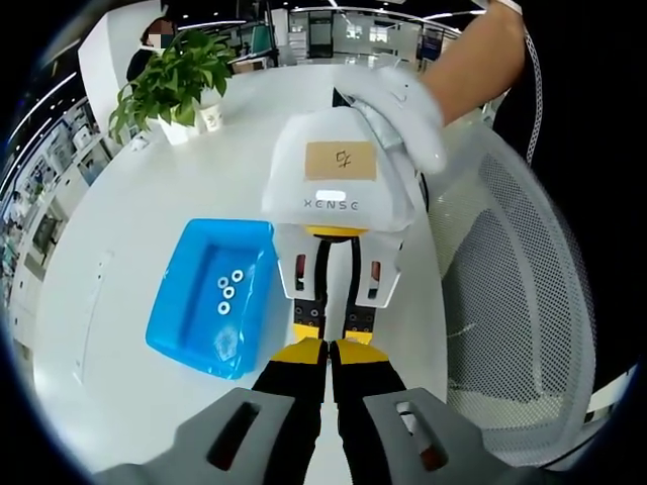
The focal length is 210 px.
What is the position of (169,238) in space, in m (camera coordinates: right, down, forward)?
(-0.260, -0.007, 0.281)

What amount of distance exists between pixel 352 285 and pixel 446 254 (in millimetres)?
214

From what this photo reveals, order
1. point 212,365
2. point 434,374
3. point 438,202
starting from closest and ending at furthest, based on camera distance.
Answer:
point 212,365 < point 434,374 < point 438,202

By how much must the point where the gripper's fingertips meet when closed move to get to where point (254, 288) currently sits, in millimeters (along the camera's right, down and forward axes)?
(-74, -15, 78)

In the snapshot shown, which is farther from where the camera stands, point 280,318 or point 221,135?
point 221,135

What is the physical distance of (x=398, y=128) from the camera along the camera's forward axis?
0.069 metres

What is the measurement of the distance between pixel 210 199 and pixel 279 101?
1.636 ft

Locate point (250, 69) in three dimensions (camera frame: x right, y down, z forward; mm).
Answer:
(-1012, -2270, 1958)

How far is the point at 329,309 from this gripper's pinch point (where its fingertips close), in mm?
113

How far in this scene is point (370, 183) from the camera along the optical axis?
70 mm

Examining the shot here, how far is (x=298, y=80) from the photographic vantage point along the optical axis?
0.812 metres

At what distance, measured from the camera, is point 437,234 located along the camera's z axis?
0.311 meters

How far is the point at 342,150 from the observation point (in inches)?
2.77

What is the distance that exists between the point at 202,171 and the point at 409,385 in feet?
1.661

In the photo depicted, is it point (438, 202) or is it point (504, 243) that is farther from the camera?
point (438, 202)

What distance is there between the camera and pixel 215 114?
46.1cm

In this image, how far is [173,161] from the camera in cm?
42.0

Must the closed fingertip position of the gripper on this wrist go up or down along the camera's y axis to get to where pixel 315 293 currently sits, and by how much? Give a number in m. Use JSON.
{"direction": "up", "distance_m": 0.022}

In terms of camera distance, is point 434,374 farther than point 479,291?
No

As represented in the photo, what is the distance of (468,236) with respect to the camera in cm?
26.2

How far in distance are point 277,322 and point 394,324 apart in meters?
0.129

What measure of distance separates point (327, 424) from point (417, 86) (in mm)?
261

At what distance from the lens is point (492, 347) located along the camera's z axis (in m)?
0.163

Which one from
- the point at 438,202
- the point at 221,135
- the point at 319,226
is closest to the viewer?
the point at 319,226

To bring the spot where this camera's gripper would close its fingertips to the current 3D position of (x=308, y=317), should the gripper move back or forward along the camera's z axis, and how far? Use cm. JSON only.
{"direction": "forward", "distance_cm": 3.8}

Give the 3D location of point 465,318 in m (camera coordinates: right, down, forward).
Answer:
(0.174, 0.096, 0.217)

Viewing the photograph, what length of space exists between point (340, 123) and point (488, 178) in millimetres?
286
